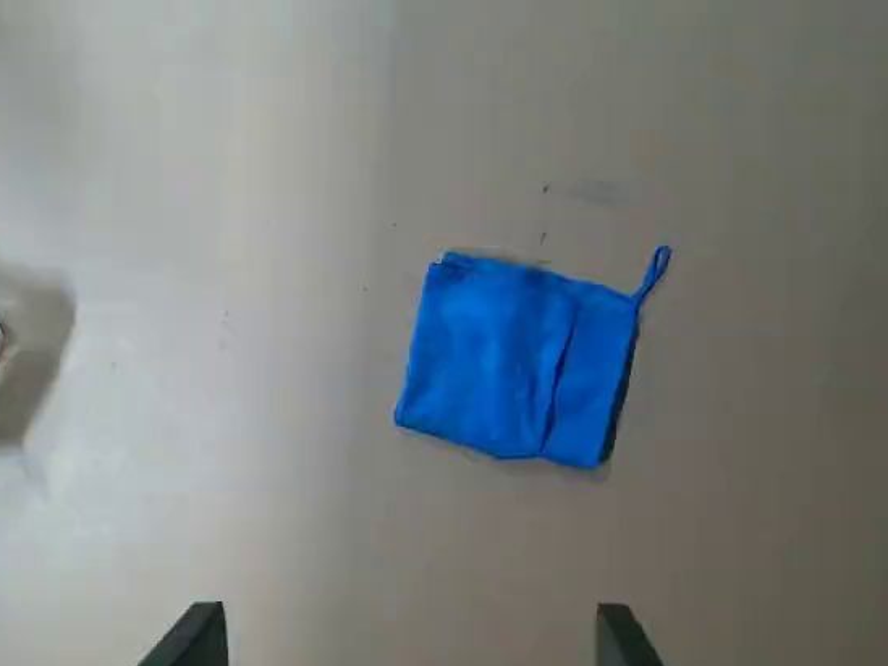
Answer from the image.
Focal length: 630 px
The cloth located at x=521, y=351 - up or down from the gripper's centerline in the wrist image?
up

Tool tip moves 10 centimetres along its heading. Still short of the cloth afterwards?
yes

Should the TCP slide left or right to align with the cloth?
right

